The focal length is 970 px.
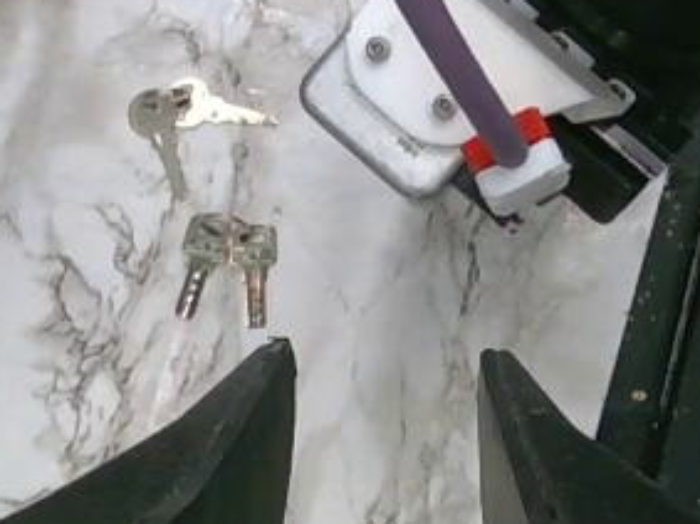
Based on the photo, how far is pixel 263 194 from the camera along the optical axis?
39.4 cm

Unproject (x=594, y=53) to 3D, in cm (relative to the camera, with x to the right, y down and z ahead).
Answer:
(6.5, -5.6, 25.3)

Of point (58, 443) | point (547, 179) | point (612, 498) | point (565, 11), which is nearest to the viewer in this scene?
point (612, 498)

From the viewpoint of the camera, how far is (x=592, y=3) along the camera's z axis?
259 millimetres

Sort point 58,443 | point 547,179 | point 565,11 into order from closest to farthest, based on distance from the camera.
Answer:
point 547,179
point 565,11
point 58,443

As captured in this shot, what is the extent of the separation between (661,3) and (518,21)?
0.160 feet

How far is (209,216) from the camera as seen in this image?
38.6 cm

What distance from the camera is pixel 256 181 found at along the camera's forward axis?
395mm

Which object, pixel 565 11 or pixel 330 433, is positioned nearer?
pixel 565 11

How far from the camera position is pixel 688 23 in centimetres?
25.7

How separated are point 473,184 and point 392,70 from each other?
31 millimetres

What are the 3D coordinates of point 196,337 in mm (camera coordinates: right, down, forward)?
(-60, 30, 388)

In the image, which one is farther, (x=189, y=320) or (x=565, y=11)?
(x=189, y=320)

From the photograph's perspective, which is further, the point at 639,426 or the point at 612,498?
the point at 639,426

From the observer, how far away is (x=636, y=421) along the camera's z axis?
0.394 metres

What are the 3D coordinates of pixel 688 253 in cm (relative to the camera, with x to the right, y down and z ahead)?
(14.4, -0.4, 40.0)

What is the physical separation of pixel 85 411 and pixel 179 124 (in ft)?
0.388

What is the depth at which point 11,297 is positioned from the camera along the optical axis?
0.387 metres

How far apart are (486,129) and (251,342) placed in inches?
8.46

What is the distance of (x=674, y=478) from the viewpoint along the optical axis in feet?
1.280

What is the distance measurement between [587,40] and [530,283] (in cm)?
15.5

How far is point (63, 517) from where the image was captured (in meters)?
0.085

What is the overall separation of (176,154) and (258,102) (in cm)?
3.9
